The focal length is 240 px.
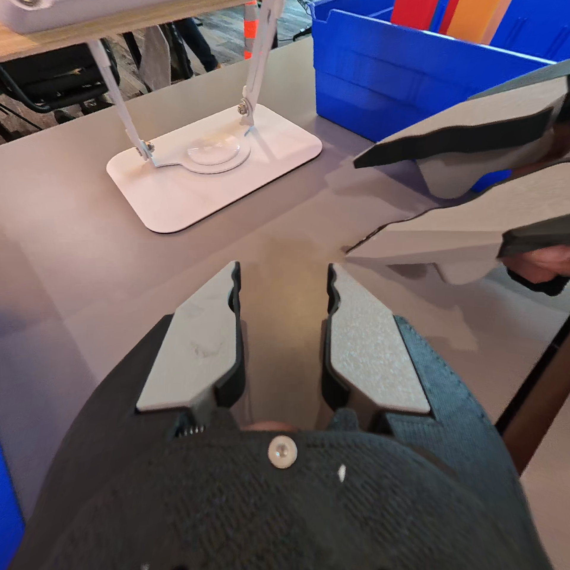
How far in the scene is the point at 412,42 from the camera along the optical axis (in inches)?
7.96

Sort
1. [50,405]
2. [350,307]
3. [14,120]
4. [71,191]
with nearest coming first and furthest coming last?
[350,307], [50,405], [71,191], [14,120]

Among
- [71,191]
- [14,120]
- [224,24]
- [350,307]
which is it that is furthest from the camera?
[224,24]

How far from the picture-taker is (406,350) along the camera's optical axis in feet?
0.254

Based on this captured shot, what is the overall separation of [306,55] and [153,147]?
372mm

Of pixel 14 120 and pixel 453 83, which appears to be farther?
pixel 14 120

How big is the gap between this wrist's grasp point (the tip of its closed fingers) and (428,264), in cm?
13.1

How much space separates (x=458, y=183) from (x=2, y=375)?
34.3 cm

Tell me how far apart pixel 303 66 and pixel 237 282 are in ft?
1.577

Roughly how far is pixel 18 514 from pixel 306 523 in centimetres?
18.8

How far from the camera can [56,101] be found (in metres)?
1.229

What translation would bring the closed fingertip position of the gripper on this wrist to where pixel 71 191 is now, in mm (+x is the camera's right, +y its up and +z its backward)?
(-239, 90, -116)

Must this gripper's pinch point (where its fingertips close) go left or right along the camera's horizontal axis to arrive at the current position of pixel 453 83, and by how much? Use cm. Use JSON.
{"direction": "right", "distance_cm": 14.1}

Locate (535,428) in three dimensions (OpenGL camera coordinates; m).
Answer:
(0.148, -0.085, -0.142)

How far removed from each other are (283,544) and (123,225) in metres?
0.277

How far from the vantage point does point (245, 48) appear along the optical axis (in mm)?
1408

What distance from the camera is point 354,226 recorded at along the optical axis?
0.227m

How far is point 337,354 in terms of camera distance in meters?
0.076

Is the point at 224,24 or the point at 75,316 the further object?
the point at 224,24

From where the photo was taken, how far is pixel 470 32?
0.211 metres

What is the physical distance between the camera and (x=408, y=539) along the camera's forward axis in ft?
0.129

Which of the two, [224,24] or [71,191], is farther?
[224,24]

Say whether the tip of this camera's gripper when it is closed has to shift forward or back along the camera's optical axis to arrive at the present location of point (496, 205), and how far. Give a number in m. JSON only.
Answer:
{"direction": "back", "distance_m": 0.056}

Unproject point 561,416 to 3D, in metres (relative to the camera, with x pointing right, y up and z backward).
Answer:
(0.165, -0.079, -0.143)

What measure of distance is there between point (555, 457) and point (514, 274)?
11.1cm

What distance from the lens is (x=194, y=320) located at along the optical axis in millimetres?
89

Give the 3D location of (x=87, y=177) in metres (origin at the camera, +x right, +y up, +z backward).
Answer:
(-0.232, 0.126, -0.281)
